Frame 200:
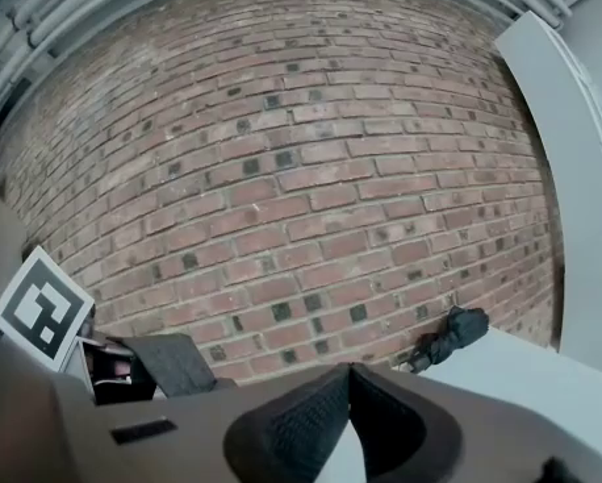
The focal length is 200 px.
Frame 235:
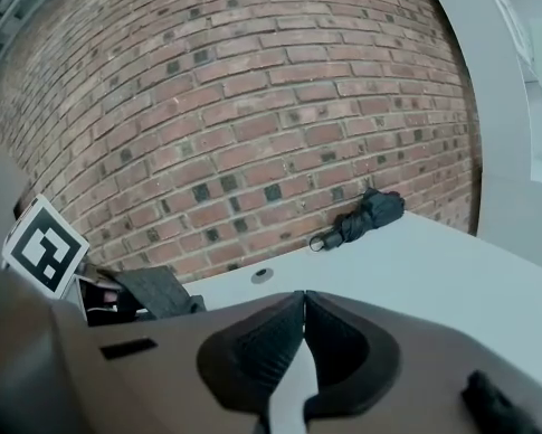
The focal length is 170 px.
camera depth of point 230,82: 36cm
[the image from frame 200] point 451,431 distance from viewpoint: 3cm
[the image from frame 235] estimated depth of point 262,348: 7cm
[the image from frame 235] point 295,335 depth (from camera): 9cm
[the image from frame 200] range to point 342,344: 45cm
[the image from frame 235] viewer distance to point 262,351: 7cm
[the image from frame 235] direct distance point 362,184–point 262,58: 45cm
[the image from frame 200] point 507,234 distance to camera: 45cm
